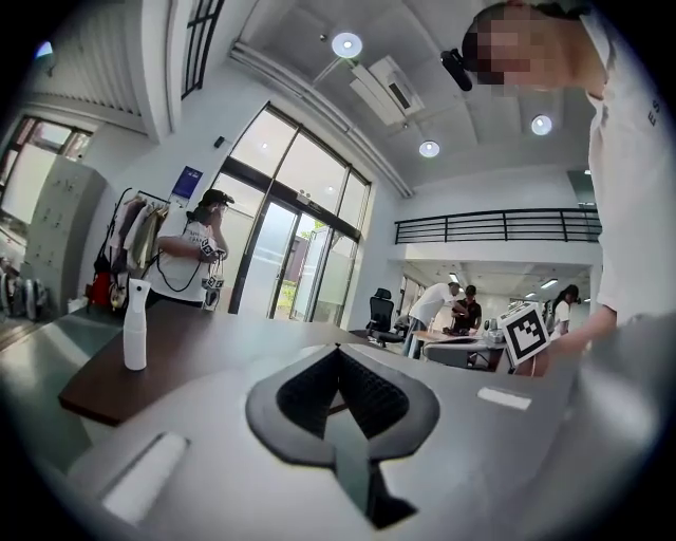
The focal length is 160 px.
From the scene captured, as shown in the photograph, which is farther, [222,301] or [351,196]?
[351,196]

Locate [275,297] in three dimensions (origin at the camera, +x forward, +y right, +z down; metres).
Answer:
(2.838, -1.232, 0.606)

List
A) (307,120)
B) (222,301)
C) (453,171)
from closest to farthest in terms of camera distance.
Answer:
1. (222,301)
2. (307,120)
3. (453,171)

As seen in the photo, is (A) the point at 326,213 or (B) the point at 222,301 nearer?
(B) the point at 222,301

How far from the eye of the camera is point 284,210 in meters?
2.956

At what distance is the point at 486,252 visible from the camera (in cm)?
295.8

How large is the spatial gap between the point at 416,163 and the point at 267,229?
17.158 feet

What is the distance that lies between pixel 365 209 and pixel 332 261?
1898 millimetres

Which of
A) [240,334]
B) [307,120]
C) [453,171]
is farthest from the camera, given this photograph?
[453,171]

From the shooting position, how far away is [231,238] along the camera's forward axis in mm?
2331

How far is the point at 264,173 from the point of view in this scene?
8.405 ft

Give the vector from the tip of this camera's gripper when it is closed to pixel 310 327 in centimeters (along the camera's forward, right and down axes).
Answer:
(93.5, -21.9, 37.3)

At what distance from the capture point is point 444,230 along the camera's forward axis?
3.894 metres

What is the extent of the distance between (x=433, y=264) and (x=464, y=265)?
3.425ft

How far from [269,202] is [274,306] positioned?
6.457 feet

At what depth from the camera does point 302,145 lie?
121.21 inches

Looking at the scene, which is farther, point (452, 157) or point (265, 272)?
point (452, 157)

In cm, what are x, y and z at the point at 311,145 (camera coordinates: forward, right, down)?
(323.2, -70.4, -285.6)

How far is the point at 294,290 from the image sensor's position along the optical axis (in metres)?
3.717

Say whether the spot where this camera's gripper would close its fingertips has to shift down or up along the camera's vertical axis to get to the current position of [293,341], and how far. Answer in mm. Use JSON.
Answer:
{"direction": "down", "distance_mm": 307}

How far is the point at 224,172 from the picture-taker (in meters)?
2.112

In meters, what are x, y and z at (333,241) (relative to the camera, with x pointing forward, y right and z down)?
(3.809, -0.179, -0.578)

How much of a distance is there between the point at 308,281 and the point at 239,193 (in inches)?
90.56

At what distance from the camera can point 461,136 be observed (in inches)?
122.94

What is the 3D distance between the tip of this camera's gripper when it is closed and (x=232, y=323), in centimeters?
80.3

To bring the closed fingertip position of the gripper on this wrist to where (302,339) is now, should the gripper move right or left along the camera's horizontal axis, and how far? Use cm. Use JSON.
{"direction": "left", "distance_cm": 19.9}

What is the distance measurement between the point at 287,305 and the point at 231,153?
333.4 centimetres
